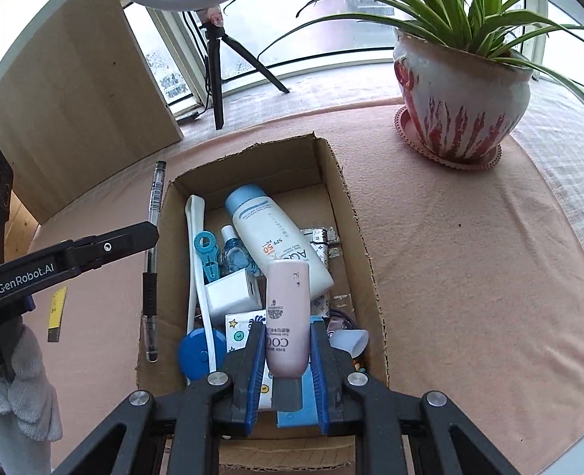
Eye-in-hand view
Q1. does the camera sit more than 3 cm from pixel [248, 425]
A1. Yes.

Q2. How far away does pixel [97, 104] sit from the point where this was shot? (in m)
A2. 0.340 m.

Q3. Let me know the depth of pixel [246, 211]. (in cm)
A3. 23.7 cm.

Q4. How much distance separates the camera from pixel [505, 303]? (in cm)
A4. 17.0 cm.

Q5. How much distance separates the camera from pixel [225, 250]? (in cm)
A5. 24.2 cm.

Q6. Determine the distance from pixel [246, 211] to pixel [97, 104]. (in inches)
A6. 16.1 in.

